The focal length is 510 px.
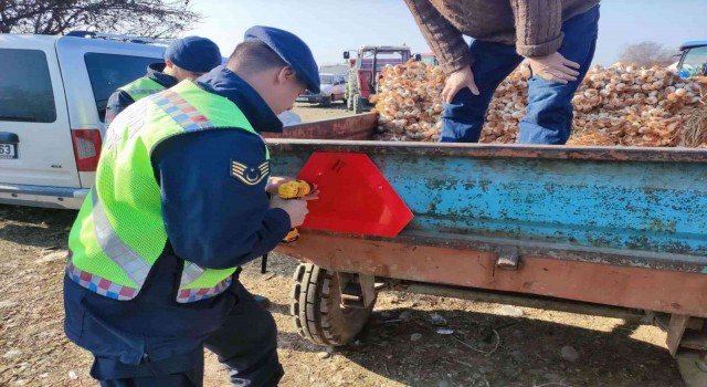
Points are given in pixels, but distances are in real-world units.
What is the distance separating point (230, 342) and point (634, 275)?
1496 millimetres

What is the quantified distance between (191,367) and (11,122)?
4.45 metres

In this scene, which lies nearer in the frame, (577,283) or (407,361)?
(577,283)

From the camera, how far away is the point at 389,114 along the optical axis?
5141 millimetres

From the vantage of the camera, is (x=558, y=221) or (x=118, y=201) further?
(x=558, y=221)

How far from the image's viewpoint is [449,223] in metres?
2.01

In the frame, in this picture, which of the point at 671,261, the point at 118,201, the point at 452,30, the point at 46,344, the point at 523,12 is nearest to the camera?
the point at 118,201

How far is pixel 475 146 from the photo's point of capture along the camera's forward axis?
6.02 ft

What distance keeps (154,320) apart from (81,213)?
442 millimetres

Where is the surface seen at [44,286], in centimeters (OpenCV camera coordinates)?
(-243, 74, 402)

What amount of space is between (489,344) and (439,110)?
2.78 m

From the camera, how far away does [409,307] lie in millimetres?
3635

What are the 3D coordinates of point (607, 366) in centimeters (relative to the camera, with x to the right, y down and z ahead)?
(142, 97, 286)

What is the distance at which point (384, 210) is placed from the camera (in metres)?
2.01

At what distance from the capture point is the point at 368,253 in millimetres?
2135

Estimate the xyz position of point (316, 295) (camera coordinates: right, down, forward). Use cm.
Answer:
(-20, 55, 277)

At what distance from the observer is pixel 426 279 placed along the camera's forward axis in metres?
2.08

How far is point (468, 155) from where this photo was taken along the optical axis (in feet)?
6.12

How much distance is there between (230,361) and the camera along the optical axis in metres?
2.06

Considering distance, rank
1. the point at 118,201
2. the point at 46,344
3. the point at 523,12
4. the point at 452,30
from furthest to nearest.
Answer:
the point at 46,344 > the point at 452,30 > the point at 523,12 > the point at 118,201

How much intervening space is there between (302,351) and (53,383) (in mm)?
1374

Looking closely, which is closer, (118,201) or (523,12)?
(118,201)

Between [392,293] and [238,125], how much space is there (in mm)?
2762
